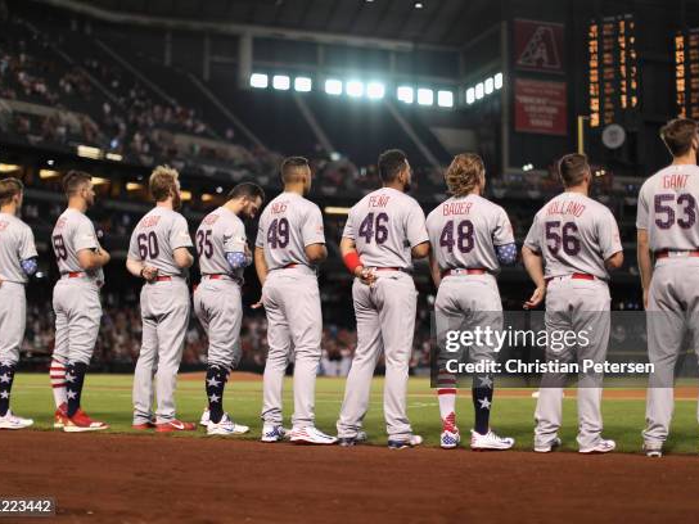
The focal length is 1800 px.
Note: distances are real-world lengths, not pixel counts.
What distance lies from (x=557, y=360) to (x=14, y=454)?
4.19 meters

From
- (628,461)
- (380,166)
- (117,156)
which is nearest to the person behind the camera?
(628,461)

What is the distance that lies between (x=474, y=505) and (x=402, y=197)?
6.25 metres

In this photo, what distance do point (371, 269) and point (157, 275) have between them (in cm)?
328

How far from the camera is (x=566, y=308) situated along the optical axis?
14100 mm

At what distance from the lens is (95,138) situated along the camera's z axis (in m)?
78.1

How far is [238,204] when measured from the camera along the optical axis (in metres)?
18.1

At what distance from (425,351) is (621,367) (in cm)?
3024

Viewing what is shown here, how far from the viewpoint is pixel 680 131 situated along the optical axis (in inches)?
540

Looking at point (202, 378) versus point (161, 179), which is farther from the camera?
point (202, 378)

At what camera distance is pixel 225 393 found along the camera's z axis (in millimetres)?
33264

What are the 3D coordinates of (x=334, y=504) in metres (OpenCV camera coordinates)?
(-0.08, 1.28, 9.54)

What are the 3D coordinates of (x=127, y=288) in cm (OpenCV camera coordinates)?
(-940, 112, 7630)

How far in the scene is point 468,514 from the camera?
885 centimetres

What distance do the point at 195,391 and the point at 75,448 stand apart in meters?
22.1

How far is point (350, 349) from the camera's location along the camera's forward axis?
6725cm

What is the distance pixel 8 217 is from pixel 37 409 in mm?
6009

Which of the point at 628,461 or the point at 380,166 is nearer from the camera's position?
the point at 628,461

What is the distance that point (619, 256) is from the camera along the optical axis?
14066mm

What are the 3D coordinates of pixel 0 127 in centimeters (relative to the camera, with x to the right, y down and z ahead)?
(-1324, -509, 6833)

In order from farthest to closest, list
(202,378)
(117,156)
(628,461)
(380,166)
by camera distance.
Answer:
(117,156) → (202,378) → (380,166) → (628,461)

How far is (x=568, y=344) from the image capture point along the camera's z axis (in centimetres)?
1401
